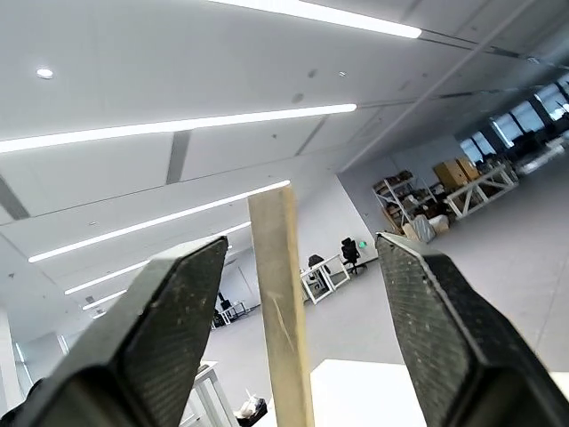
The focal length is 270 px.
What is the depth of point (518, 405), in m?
0.05
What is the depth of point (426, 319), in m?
0.07
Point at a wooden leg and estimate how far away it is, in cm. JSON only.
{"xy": [284, 311], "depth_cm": 9.5}
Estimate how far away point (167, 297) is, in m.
0.06
